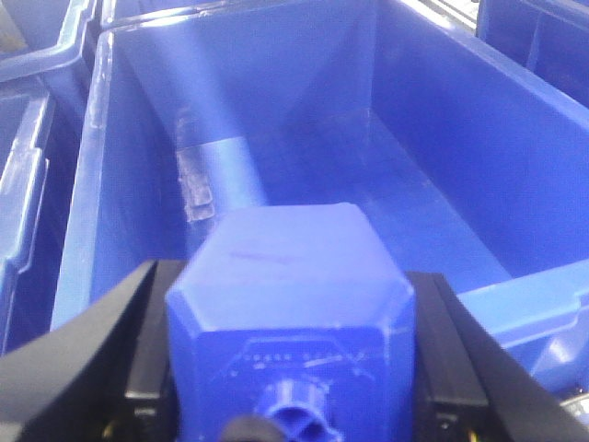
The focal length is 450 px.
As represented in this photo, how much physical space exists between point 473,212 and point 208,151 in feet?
1.112

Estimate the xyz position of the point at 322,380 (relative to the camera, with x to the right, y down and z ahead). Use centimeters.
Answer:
(0.6, 2.8, 7.1)

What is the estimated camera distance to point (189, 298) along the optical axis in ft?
0.254

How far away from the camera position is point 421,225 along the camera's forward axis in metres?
0.469

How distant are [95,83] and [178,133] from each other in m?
0.185

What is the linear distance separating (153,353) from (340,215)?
0.052 m

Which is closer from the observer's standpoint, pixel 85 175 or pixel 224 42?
pixel 85 175

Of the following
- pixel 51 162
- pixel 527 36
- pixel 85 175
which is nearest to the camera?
pixel 85 175

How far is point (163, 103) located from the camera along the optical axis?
57.8 cm

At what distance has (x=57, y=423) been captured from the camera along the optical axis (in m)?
0.061

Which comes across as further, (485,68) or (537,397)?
(485,68)

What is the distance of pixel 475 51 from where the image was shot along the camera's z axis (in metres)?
0.396

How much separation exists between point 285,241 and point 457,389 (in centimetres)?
4.5

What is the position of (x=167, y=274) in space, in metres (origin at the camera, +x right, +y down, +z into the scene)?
(-0.028, 0.017, 0.108)

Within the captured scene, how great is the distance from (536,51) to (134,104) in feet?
1.477

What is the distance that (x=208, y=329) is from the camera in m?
0.069

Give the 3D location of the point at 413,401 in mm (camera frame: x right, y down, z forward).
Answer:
(22, 35, 80)

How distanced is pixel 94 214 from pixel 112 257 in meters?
0.029

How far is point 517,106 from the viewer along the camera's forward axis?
357 millimetres

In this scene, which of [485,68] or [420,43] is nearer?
[485,68]

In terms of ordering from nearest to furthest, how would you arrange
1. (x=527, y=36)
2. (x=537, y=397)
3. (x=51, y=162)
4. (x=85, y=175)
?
(x=537, y=397) → (x=85, y=175) → (x=51, y=162) → (x=527, y=36)

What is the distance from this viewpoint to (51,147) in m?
0.387

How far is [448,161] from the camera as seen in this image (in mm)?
472
